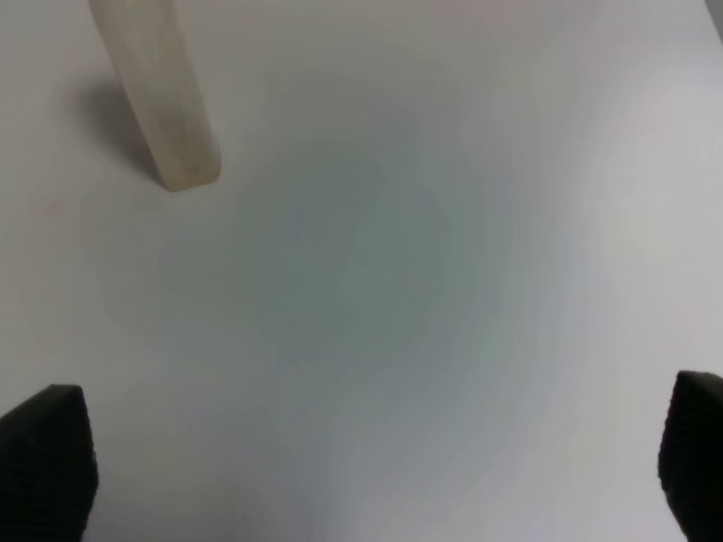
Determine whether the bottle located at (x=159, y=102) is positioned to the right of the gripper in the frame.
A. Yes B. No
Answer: B
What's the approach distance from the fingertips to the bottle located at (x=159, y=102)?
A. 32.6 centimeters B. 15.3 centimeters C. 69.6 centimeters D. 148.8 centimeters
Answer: A
